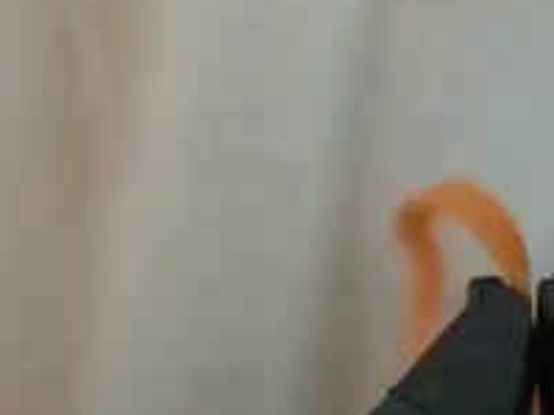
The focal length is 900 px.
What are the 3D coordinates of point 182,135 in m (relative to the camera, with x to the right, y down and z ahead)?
(-0.018, -0.015, 0.190)

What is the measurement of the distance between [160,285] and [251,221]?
0.022 meters

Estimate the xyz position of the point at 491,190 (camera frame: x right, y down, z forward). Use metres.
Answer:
(0.043, -0.003, 0.177)

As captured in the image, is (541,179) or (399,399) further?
(541,179)

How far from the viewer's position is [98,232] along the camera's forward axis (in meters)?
0.190

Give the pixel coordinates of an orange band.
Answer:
(466, 240)

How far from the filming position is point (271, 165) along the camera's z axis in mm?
186

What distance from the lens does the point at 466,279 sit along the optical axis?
176 millimetres

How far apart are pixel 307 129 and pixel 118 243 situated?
0.044 metres

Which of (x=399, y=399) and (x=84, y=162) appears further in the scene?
(x=84, y=162)

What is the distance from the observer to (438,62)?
18.2 centimetres

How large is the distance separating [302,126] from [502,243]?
1.85 inches

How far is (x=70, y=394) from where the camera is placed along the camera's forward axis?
0.612 ft

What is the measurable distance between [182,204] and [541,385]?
0.110 meters

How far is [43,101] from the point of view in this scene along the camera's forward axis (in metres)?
0.196

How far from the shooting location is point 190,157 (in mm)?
189

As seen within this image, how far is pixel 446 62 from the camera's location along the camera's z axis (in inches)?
7.16
